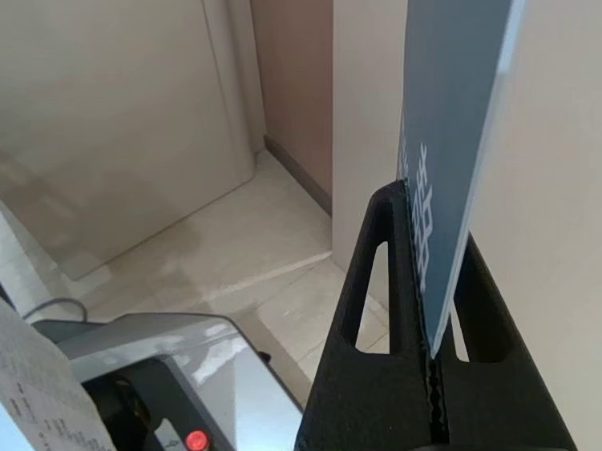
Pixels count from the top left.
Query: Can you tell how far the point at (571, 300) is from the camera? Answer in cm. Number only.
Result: 52.0
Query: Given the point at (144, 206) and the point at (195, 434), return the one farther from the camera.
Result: point at (144, 206)
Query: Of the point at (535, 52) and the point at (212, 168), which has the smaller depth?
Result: point at (535, 52)
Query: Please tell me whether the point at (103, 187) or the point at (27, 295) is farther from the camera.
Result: point at (27, 295)
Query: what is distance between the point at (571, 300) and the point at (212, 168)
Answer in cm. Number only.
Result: 75.7
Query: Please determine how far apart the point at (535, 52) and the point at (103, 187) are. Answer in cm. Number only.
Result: 76.7
